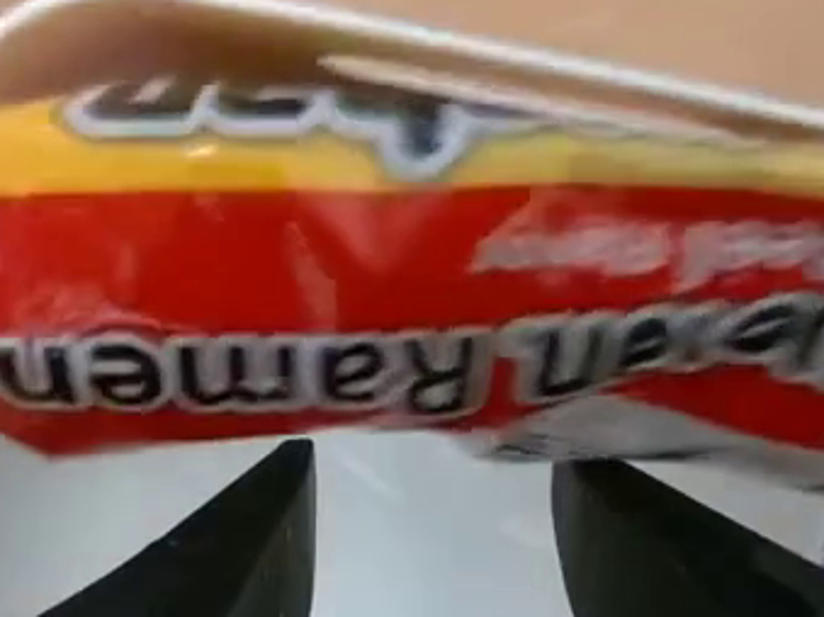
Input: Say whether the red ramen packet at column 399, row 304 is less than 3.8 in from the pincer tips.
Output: yes
